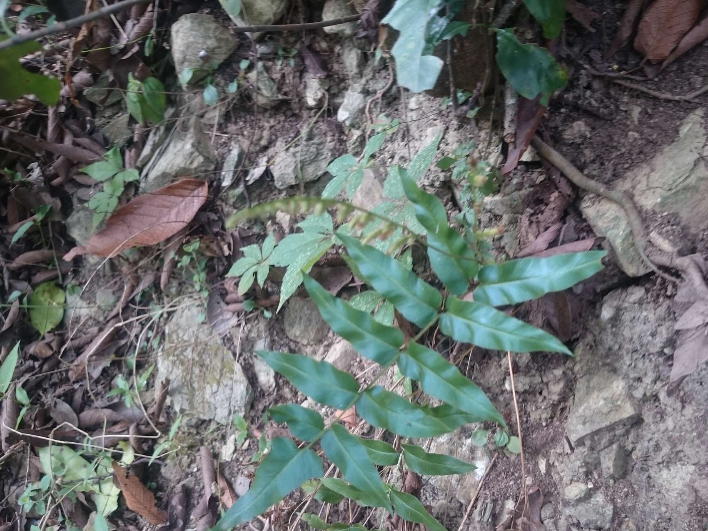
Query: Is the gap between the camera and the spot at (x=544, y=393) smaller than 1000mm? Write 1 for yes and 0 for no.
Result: 1
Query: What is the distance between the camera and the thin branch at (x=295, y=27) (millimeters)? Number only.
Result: 733
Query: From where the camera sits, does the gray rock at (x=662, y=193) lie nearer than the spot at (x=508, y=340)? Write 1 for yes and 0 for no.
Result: 0
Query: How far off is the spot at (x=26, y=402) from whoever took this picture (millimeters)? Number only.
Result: 881
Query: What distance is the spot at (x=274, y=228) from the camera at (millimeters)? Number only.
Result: 770
